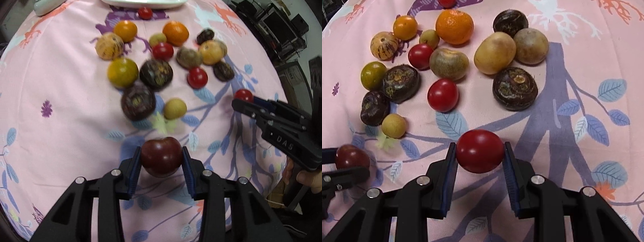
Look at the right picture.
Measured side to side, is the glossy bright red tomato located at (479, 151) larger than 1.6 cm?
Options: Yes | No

Yes

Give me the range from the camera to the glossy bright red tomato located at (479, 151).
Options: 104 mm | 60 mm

104 mm

